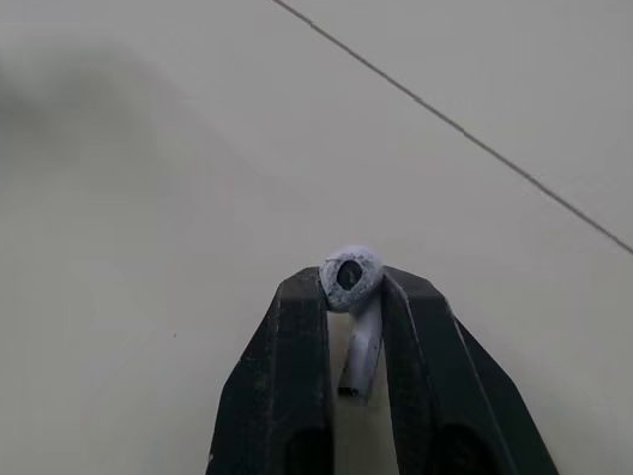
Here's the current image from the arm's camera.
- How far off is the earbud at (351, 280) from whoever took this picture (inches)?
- 3.6 inches.
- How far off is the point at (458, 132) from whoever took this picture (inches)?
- 6.0 inches.
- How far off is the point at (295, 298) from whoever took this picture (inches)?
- 3.1 inches.
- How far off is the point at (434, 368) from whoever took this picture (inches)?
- 2.6 inches.
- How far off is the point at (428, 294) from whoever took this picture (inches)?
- 3.1 inches.
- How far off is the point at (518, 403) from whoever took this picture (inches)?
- 2.6 inches.
